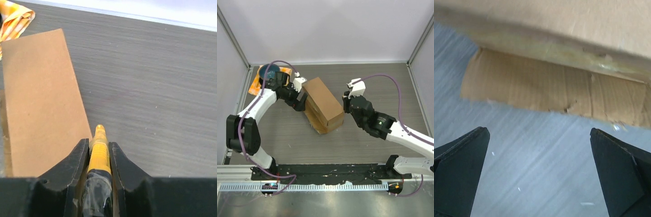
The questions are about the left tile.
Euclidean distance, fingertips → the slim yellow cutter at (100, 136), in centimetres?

1.1cm

